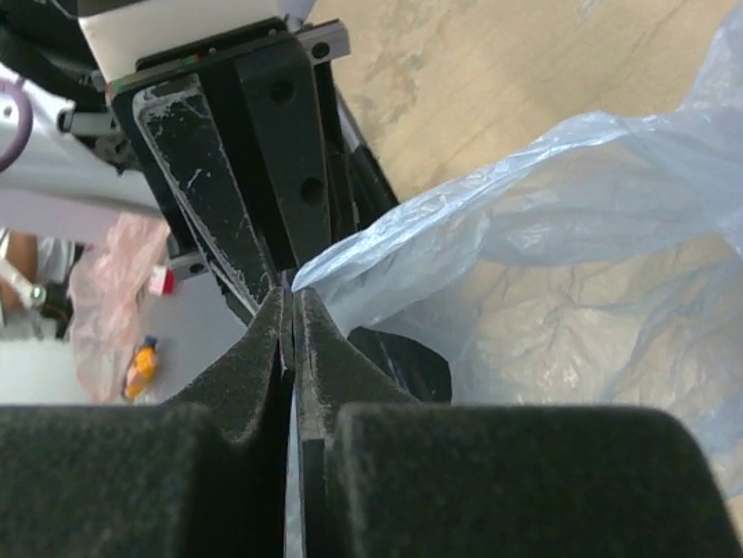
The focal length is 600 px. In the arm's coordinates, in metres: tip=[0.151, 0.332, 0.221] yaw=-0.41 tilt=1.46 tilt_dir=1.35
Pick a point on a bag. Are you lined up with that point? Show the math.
Bag: at (635, 267)
Going straight down, the gripper lands at: (737, 384)
Offset right in the image ≈ -0.027 m
Offset up in the image ≈ 0.061 m
Image right, in the arm's axes = (cos(yaw), sin(yaw)) = (cos(-0.41), sin(-0.41)) = (0.917, -0.399)
Image up, in the arm's axes = (-sin(yaw), cos(yaw)) = (0.399, 0.917)
Move = offset right * image right + offset up * image up = -0.027 * (0.917, -0.399) + 0.061 * (0.399, 0.917) = (0.000, 0.067) m
Goal = tip + move = (0.151, 0.332) + (0.000, 0.067) = (0.151, 0.399) m
Distance to move = sqrt(0.000^2 + 0.067^2) = 0.067 m
Lined up (within 0.02 m)? 0.067 >= 0.02, so no
